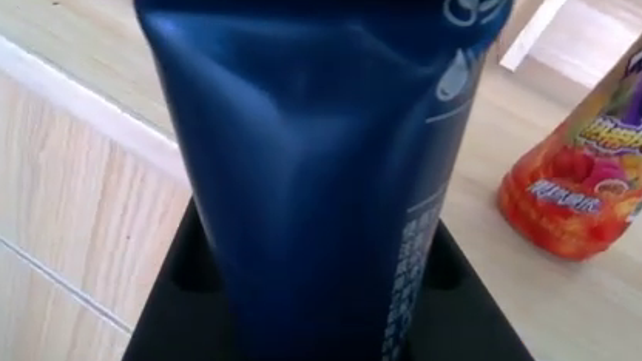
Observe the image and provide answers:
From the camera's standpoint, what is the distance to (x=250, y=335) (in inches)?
2.68

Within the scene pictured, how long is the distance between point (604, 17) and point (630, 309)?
381 millimetres

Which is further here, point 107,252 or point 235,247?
point 107,252

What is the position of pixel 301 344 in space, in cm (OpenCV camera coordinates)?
(-0.3, 2.1, 6.7)

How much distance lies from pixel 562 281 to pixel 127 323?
0.255 m

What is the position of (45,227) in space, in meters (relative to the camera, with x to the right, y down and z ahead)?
(-0.164, 0.028, 0.290)

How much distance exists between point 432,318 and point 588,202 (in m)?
0.237

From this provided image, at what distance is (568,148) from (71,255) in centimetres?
28.5

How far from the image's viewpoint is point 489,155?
1.278 feet

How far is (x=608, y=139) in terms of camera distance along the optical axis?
26.8 cm

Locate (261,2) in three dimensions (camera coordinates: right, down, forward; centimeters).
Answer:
(-0.5, -1.6, 4.5)

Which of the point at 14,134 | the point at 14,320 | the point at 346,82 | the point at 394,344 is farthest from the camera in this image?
the point at 14,320

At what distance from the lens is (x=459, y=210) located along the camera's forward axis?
31.5cm

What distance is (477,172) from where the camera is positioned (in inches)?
14.18

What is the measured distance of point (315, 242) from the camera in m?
0.057

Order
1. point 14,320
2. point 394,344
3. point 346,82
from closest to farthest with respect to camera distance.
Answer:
1. point 346,82
2. point 394,344
3. point 14,320

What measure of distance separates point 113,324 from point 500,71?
443mm

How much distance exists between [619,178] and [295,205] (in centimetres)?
26.5

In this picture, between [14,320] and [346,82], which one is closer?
[346,82]

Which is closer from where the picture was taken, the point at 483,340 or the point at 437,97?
the point at 437,97

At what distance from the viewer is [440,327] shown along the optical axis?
77 millimetres

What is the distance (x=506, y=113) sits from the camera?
0.467 metres

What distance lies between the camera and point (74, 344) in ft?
1.118
